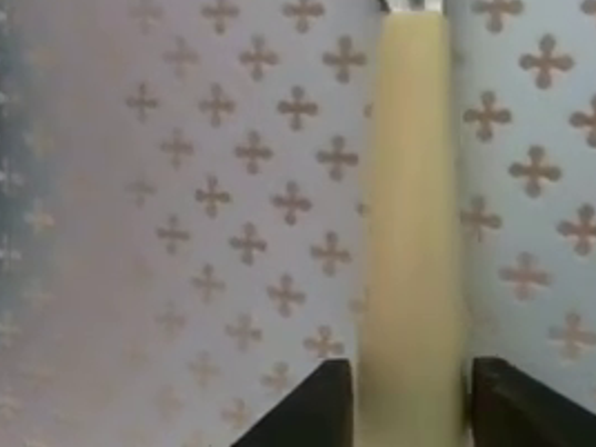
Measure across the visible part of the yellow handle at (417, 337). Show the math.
Real size: about 1.6 cm
Edges: (358, 335), (464, 340)
Apparent size = sqrt((464 - 358)^2 + (340 - 335)^2) = 106 px
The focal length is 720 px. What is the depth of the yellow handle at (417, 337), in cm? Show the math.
Depth = focal length * real size / apparent size = 720 * 1.6 / 106 = 10.9 cm
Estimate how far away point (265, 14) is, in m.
0.12
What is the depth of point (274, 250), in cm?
12.5
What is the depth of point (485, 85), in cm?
10.9
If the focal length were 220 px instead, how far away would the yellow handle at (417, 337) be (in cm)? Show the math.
Depth = focal length * real size / apparent size = 220 * 1.6 / 106 = 3.3 cm
